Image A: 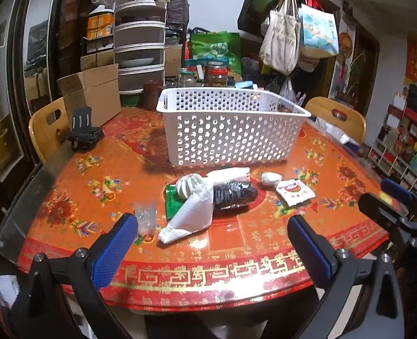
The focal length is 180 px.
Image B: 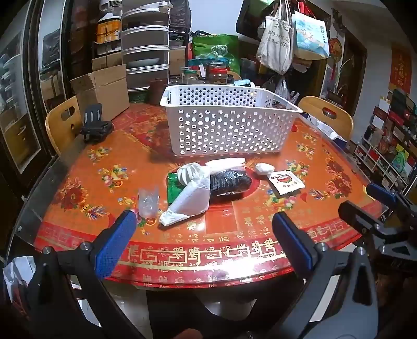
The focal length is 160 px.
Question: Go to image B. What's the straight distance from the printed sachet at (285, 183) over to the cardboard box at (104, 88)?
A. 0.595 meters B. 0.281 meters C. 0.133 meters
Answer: A.

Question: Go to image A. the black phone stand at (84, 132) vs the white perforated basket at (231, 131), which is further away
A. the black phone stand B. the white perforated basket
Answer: A.

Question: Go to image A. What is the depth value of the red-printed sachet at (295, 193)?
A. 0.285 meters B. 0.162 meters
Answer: A.

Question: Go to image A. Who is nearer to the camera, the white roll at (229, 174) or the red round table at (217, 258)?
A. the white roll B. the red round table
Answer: B.

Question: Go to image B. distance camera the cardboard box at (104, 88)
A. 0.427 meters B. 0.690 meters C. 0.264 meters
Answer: A.

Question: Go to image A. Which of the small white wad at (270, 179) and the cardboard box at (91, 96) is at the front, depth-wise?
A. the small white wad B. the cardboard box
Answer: A.

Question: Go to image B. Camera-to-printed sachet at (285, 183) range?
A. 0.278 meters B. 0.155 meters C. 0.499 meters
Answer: A.

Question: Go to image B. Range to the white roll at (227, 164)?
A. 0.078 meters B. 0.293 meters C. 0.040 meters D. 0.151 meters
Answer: B.

